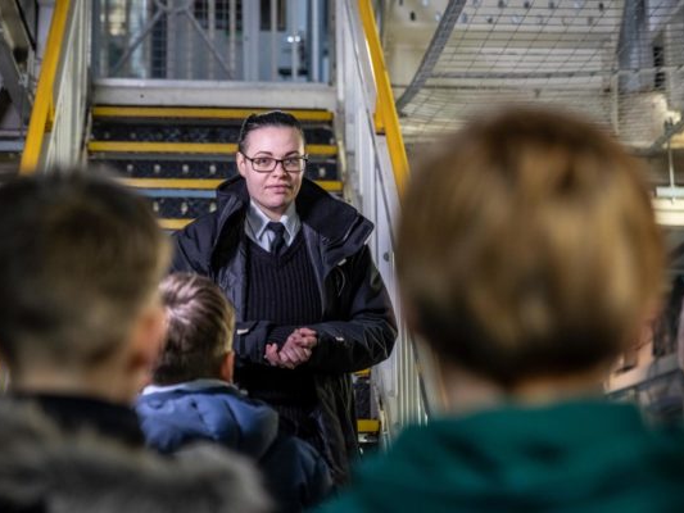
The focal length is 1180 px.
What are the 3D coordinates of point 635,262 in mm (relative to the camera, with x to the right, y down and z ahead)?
(275, 5, 1105)

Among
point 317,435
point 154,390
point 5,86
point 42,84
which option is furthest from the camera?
point 5,86

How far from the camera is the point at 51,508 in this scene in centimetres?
133

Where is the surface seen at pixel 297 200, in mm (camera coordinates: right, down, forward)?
(-142, -177, 3750)

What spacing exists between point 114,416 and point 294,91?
6.04 meters

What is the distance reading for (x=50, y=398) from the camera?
1.44 meters

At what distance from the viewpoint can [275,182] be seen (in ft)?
12.0

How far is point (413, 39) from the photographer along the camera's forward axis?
828 centimetres

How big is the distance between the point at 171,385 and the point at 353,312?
1331 millimetres

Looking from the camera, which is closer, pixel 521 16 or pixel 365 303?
pixel 365 303

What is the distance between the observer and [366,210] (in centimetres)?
565

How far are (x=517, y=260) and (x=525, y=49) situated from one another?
6729mm

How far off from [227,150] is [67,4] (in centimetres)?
127

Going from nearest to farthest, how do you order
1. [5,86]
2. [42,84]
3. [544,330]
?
[544,330] → [42,84] → [5,86]

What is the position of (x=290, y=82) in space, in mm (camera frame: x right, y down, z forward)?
(-334, -1131, 7701)

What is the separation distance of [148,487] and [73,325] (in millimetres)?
217

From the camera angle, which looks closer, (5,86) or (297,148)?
(297,148)

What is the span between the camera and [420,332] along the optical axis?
117 centimetres

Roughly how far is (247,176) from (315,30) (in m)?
5.39

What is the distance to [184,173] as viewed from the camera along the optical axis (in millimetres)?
6775

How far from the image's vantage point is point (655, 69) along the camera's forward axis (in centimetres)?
619

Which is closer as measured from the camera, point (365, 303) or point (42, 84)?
point (365, 303)

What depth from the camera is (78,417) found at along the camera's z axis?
143 cm
